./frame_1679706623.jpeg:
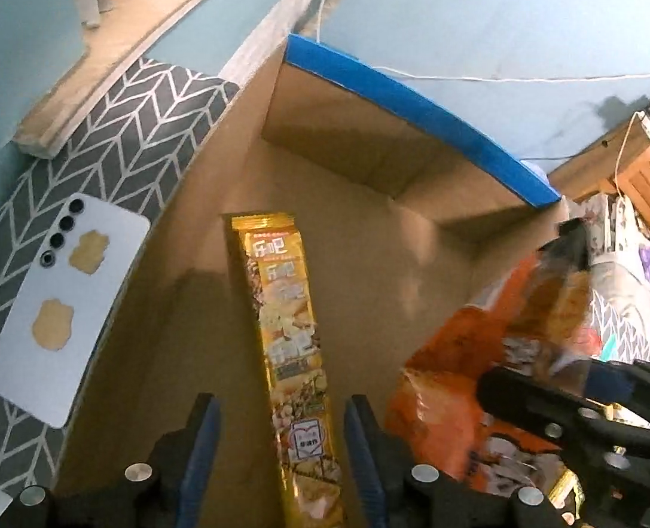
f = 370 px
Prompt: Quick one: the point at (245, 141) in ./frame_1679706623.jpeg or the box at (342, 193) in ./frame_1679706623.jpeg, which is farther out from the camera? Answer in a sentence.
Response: Looking at the box at (342, 193) in ./frame_1679706623.jpeg and the point at (245, 141) in ./frame_1679706623.jpeg, the one further back is the box at (342, 193) in ./frame_1679706623.jpeg.

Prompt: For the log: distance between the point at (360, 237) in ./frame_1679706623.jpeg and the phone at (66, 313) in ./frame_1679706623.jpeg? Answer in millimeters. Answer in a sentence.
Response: In the real scene, the point at (360, 237) in ./frame_1679706623.jpeg and the phone at (66, 313) in ./frame_1679706623.jpeg are separated by 220 mm, point to point.

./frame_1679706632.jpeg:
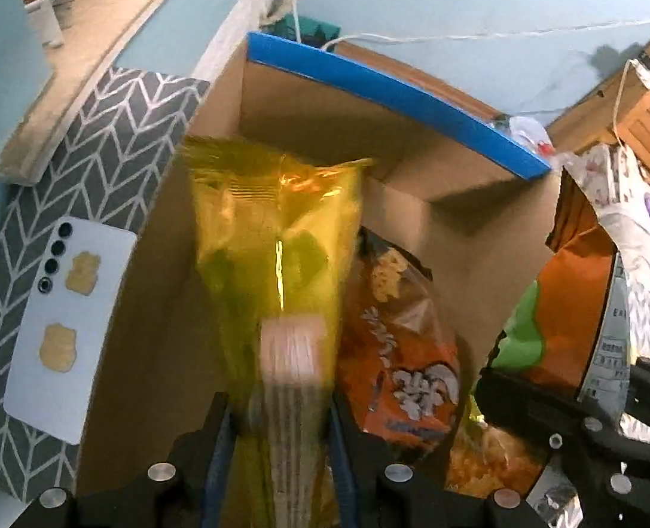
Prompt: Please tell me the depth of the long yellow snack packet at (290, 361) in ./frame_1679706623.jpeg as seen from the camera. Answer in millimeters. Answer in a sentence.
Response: From the lens, the long yellow snack packet at (290, 361) in ./frame_1679706623.jpeg is about 206 mm away.

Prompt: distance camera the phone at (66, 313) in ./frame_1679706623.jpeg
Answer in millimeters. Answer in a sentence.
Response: The range from the camera to the phone at (66, 313) in ./frame_1679706623.jpeg is 196 mm.

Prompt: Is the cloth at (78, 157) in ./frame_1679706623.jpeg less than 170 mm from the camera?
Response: No

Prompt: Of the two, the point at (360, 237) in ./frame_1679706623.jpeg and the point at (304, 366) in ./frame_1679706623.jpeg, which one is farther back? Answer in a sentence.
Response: Of the point at (360, 237) in ./frame_1679706623.jpeg and the point at (304, 366) in ./frame_1679706623.jpeg, the more distant from the viewpoint is the point at (360, 237) in ./frame_1679706623.jpeg.

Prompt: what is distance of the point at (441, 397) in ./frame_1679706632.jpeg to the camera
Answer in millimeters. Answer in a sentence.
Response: Along the camera's viewing axis, the point at (441, 397) in ./frame_1679706632.jpeg is 189 mm out.

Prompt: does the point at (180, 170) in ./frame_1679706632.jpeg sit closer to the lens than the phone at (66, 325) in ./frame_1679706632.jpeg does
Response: Yes

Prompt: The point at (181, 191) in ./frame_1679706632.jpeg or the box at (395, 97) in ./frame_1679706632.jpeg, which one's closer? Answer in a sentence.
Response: Out of the box at (395, 97) in ./frame_1679706632.jpeg and the point at (181, 191) in ./frame_1679706632.jpeg, closest to the camera is the point at (181, 191) in ./frame_1679706632.jpeg.

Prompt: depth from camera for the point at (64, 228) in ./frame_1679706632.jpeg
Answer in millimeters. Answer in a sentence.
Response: Looking through the camera, the point at (64, 228) in ./frame_1679706632.jpeg is about 221 mm away.

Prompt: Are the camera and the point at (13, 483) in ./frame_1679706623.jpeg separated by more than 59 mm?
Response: Yes

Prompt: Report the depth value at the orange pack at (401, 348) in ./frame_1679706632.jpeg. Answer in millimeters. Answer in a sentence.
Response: The orange pack at (401, 348) in ./frame_1679706632.jpeg sits 199 mm from the camera.

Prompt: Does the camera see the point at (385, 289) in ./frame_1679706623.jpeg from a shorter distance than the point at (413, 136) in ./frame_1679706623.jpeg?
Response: No

